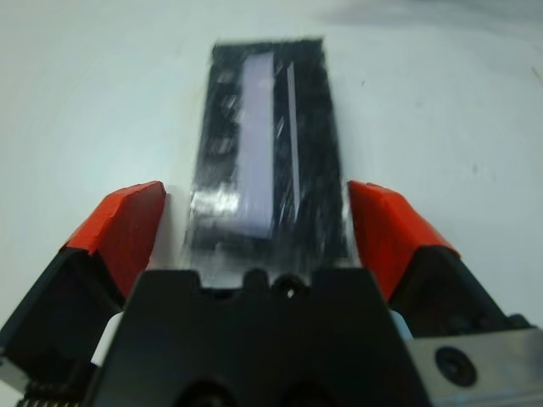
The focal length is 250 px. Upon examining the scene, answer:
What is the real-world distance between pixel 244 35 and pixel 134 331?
0.19 metres

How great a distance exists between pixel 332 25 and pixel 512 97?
124 millimetres

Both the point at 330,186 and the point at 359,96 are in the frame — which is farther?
the point at 359,96

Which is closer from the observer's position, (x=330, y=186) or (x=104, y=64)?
(x=330, y=186)

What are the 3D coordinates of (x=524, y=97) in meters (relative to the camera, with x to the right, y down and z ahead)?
(0.167, -0.072, 0.151)

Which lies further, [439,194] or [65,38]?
[65,38]

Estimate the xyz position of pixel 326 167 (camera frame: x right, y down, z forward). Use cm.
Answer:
(2.9, -1.9, 10.4)

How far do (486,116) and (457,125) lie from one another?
0.02 meters

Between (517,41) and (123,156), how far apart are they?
0.28 metres

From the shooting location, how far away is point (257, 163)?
0.351 ft

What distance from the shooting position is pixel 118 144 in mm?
137

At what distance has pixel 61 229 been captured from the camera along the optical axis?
0.380 ft

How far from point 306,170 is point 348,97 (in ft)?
0.25

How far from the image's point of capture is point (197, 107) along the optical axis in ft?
0.48

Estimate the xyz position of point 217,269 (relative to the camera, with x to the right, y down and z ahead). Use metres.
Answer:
(-0.014, 0.019, 0.090)

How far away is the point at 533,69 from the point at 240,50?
0.20 metres

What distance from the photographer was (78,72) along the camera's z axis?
0.527 feet

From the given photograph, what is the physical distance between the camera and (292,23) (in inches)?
7.16

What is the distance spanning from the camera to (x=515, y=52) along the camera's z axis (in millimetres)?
172

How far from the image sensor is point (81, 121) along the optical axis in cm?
14.4

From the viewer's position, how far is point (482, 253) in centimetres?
10.9
